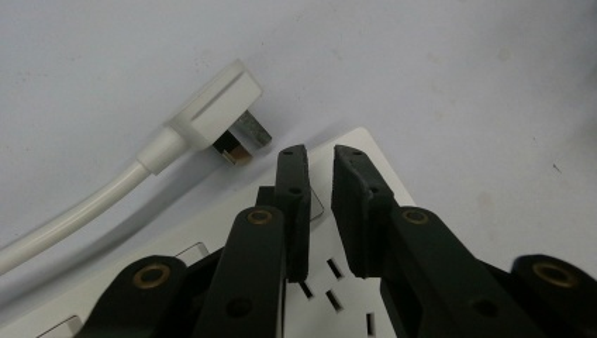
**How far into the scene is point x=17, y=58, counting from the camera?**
13.7 centimeters.

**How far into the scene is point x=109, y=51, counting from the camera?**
14.4 centimeters.

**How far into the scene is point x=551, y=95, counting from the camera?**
17.3 centimeters.

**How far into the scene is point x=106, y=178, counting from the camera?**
13.2 centimeters.

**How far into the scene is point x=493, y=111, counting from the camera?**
16.4 centimeters.

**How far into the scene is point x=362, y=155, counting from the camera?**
9.5 centimeters.

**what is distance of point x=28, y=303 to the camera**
11.9 centimeters.

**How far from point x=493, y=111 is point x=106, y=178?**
19.5 centimeters.

